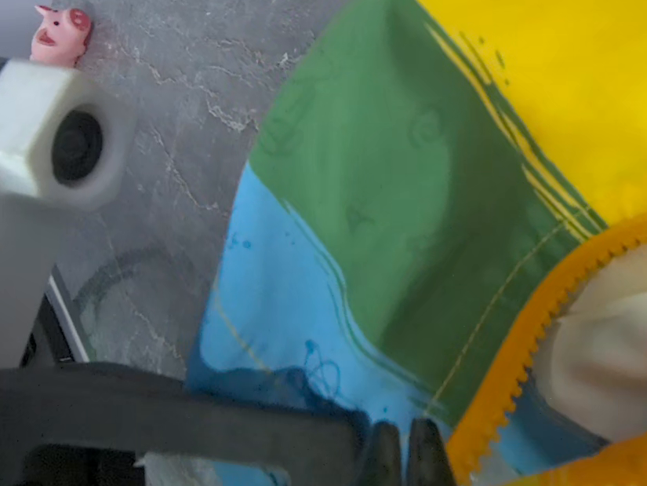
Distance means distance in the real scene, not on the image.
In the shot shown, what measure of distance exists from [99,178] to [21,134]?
0.024 m

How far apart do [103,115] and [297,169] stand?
0.198ft

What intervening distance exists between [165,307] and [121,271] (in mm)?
51

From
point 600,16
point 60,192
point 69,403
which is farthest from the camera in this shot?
point 60,192

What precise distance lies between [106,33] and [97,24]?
0.019m

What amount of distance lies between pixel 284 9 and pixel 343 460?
17.2cm

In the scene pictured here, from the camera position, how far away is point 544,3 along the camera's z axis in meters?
0.090

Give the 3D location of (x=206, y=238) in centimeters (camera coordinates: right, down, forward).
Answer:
(-5.0, -0.4, 24.9)

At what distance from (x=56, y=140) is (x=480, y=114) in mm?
104

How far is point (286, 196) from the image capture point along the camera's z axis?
4.89 inches

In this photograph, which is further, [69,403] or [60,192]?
[60,192]

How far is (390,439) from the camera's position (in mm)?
90

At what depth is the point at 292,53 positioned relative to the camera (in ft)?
0.689

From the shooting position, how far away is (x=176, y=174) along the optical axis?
0.895 ft

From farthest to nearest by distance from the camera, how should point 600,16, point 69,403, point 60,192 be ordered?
point 60,192 → point 69,403 → point 600,16

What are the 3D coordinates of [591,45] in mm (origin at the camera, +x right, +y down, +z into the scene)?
(50, -34, 88)

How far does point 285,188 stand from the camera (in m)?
0.125

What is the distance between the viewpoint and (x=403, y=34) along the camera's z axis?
0.361 feet

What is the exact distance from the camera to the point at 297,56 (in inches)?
8.18

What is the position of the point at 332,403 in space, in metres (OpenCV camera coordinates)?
(0.003, 0.029, 0.114)

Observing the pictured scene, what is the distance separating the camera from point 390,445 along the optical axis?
3.48 inches

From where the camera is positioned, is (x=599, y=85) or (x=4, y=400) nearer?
(x=599, y=85)
